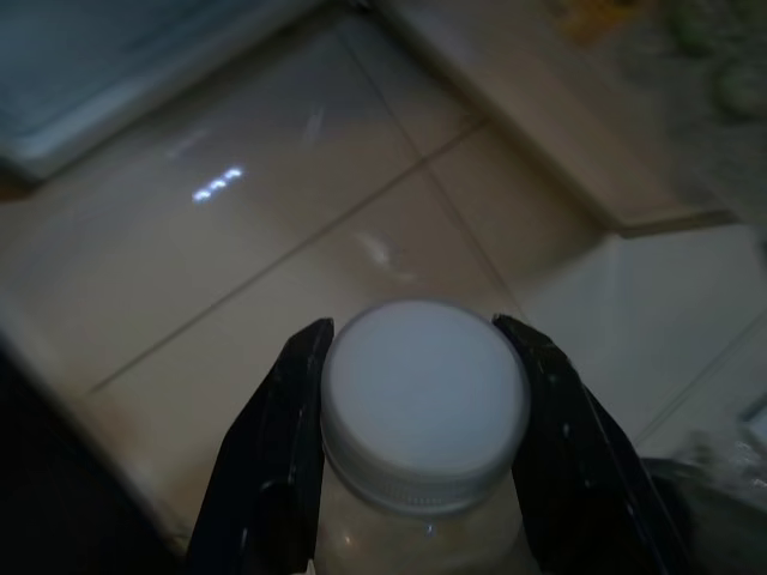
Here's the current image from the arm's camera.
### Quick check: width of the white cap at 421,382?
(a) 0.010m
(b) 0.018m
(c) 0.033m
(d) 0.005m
c

